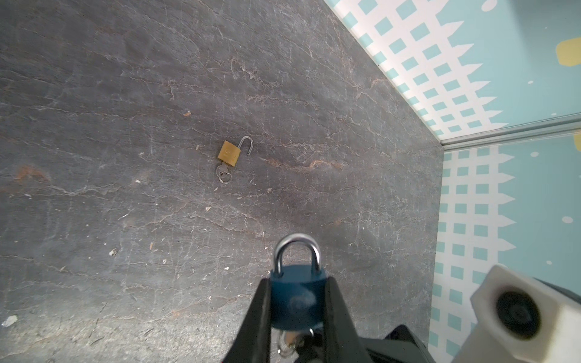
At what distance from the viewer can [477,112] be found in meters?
0.59

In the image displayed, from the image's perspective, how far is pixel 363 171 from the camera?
436 millimetres

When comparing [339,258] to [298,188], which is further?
[339,258]

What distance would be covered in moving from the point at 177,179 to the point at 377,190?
1.296 feet

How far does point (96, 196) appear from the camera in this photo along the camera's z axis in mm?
198

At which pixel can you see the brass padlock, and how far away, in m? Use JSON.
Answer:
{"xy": [229, 153], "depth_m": 0.264}

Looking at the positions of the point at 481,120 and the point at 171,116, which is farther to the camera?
the point at 481,120

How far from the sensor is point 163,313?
0.723 feet

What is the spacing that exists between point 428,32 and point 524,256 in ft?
1.80

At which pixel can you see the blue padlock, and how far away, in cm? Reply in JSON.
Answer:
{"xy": [295, 300], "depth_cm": 8.0}

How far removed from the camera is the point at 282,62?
33.6 cm

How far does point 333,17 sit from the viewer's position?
41.5 cm

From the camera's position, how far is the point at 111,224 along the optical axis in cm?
20.2

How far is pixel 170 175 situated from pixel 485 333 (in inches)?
11.47

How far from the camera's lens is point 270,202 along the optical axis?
0.30m

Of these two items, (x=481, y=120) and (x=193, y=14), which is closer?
(x=193, y=14)

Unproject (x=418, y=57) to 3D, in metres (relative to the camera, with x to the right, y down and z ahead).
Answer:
(0.304, -0.270, 0.499)

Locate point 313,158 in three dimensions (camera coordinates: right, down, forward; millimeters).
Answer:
(35, -28, 359)

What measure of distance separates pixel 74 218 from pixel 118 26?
190 millimetres
